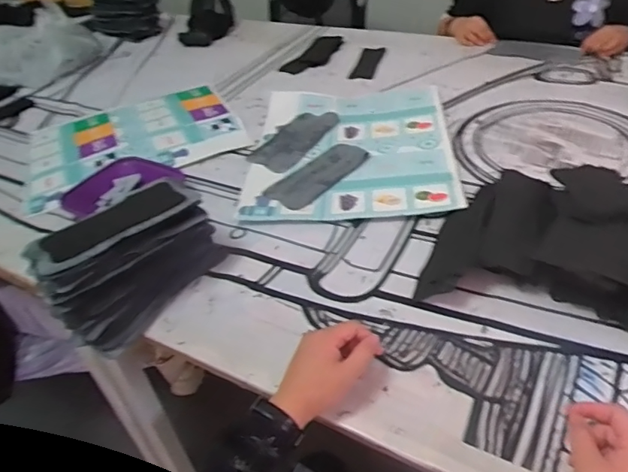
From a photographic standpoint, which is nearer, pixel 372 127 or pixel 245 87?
pixel 372 127

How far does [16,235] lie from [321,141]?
2.210ft

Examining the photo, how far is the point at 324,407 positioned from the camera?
0.601 meters

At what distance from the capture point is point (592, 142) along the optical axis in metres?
0.998

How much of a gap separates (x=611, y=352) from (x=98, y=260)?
678mm

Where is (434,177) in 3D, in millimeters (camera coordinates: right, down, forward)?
(219, -107, 940)

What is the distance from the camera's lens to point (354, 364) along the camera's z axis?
61.2 centimetres

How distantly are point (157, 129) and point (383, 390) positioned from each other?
0.972 meters

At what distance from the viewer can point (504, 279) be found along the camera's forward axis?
0.739m

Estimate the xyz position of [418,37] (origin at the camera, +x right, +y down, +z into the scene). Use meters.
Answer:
(0.309, -0.588, 1.536)

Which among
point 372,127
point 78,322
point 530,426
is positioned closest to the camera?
point 530,426

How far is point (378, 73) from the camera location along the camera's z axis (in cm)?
138.8

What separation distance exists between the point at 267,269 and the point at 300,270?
0.055m

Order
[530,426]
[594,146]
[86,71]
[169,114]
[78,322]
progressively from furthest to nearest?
[86,71] > [169,114] > [594,146] > [78,322] > [530,426]

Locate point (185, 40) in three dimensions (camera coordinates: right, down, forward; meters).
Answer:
(-0.422, -0.644, 1.701)

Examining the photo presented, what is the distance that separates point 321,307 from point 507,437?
302 millimetres

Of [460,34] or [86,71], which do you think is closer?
[460,34]

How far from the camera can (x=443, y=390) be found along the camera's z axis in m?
0.627

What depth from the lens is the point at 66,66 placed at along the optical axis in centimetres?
178.3

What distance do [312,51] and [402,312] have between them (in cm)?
107.9

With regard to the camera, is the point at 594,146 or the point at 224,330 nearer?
the point at 224,330

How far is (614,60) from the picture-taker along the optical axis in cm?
127.5

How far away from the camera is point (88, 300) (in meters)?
0.729
